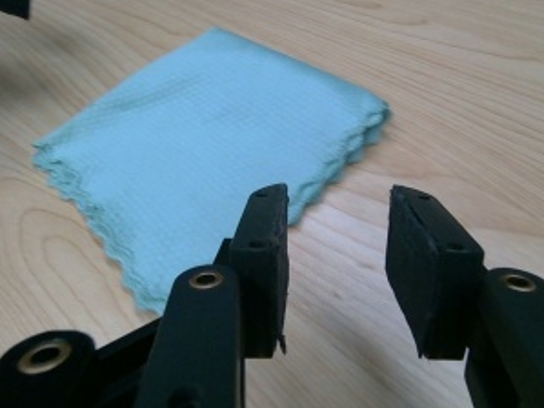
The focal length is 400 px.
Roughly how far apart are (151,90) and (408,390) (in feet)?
0.62

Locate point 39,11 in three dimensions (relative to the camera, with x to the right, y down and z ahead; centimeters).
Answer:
(-16.9, -14.0, 30.4)

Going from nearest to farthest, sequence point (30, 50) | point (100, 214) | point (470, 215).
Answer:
point (470, 215), point (100, 214), point (30, 50)

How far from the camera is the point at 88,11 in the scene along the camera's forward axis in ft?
0.96

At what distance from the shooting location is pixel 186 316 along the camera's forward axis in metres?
0.07

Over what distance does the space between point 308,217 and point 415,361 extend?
66 mm

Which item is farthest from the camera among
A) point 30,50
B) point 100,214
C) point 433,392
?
point 30,50

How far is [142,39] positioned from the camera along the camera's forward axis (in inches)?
10.22

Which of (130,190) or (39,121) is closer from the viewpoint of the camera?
(130,190)

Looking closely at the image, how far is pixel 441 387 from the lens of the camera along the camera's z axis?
0.12 meters

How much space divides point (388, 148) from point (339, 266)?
0.06 metres

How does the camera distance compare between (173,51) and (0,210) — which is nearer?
(0,210)

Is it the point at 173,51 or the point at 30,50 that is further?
the point at 30,50

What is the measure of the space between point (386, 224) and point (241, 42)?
0.14m

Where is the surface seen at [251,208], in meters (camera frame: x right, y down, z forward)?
(-0.004, 0.001, 0.094)

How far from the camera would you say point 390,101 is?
0.19 meters

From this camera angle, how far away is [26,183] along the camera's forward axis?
196mm

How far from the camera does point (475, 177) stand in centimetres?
15.7

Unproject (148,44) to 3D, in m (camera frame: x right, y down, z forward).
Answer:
(-0.077, -0.100, 0.255)

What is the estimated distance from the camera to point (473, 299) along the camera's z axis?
0.06 metres

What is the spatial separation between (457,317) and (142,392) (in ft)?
0.17

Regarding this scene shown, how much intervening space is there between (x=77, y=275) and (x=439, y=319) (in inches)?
5.53

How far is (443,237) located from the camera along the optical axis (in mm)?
66
